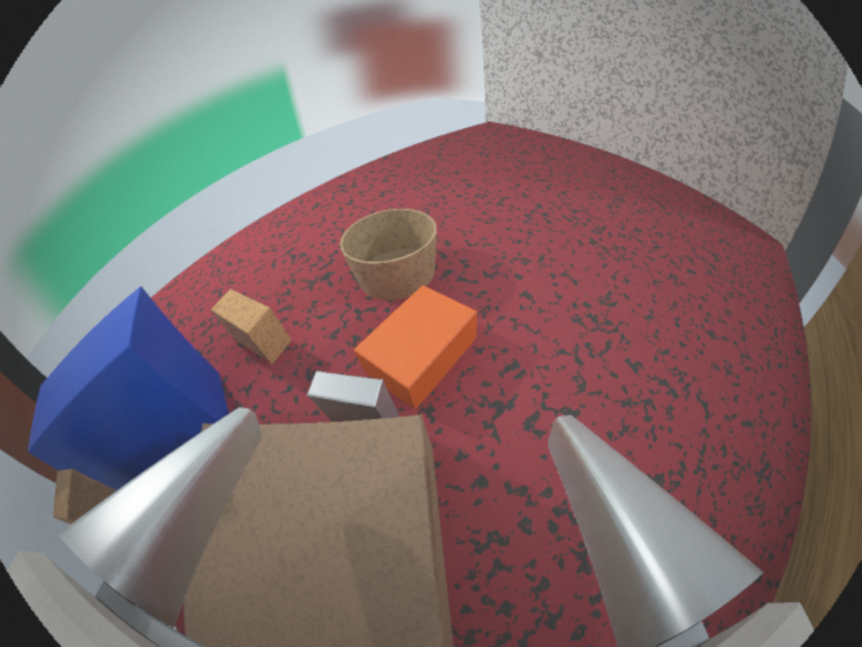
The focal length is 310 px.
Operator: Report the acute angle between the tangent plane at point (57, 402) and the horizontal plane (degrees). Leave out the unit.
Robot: 0
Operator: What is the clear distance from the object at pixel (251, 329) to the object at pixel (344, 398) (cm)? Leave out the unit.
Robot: 8
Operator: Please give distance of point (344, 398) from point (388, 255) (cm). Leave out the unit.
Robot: 18
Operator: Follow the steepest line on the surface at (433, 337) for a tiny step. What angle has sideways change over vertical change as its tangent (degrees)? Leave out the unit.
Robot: 90
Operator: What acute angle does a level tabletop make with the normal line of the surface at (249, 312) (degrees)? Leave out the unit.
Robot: 90
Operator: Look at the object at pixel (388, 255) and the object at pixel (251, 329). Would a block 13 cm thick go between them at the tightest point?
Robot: No.
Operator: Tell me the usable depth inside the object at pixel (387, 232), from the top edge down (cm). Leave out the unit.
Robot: 4
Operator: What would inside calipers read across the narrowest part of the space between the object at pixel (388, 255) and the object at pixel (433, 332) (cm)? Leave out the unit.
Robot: 2
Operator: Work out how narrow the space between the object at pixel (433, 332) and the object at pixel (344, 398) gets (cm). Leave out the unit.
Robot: 1
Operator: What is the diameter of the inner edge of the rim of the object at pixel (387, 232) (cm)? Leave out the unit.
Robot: 8
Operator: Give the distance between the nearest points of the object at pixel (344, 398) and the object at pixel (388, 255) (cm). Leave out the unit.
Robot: 10
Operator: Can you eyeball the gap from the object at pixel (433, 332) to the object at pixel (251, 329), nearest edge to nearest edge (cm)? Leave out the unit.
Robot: 8
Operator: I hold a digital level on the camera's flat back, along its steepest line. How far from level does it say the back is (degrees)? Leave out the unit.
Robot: 40
